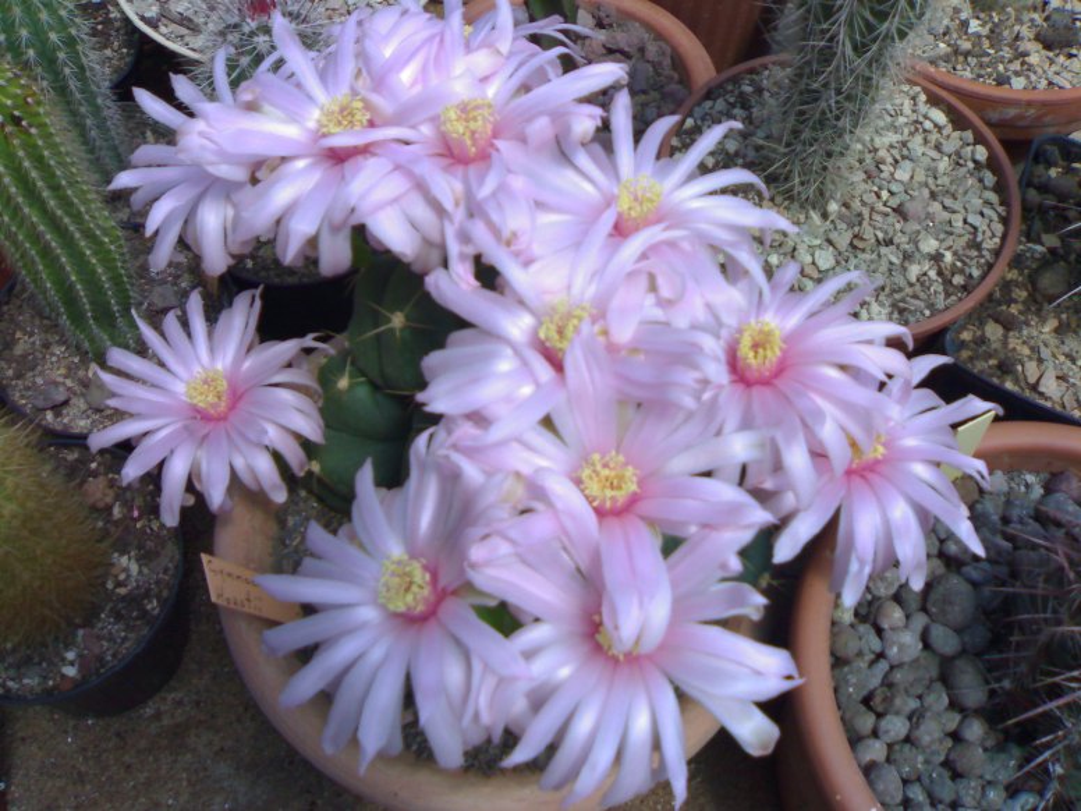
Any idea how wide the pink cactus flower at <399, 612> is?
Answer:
~91 mm
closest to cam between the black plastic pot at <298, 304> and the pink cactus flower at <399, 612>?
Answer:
The pink cactus flower
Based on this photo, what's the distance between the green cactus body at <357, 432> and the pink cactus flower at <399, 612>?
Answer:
~79 mm
